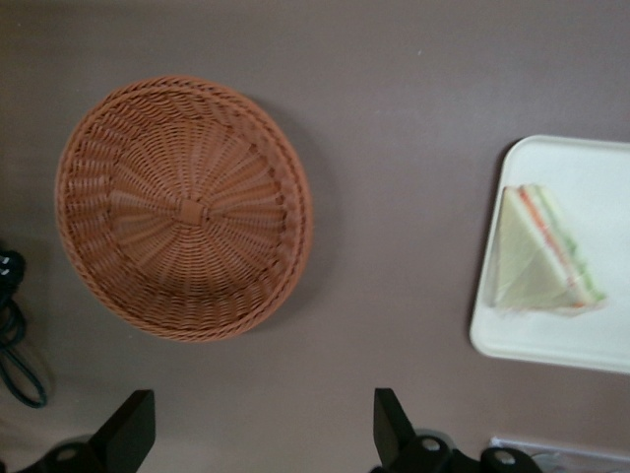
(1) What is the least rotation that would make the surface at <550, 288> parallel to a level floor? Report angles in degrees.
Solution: 51°
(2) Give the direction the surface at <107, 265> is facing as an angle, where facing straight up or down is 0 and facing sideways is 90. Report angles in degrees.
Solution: 56°
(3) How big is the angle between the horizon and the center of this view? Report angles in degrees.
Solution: 78°
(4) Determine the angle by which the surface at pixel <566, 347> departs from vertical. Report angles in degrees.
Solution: 88°
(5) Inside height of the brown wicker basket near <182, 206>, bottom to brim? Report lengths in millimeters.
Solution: 43 mm
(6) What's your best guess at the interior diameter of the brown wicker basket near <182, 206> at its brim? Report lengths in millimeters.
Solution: 271 mm
